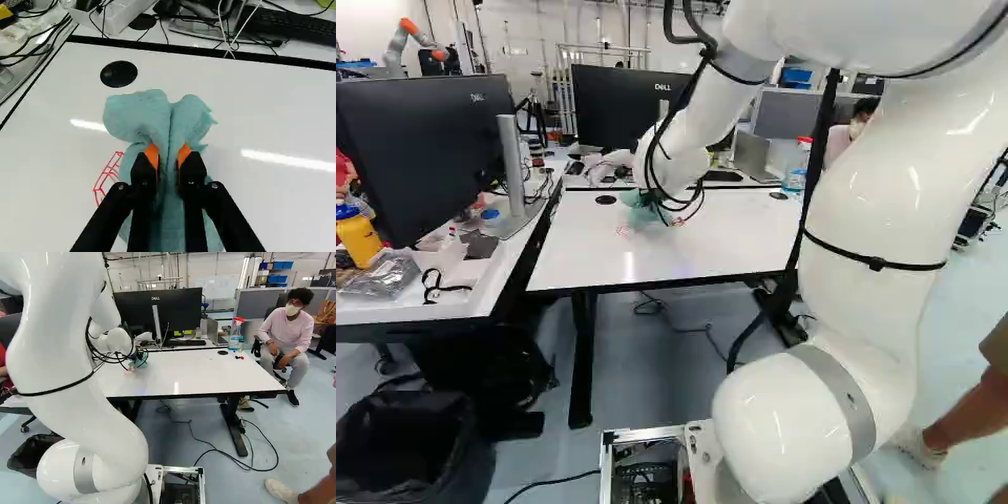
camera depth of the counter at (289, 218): 22.3 centimetres
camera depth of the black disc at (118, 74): 34.7 centimetres
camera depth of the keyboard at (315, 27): 40.4 centimetres
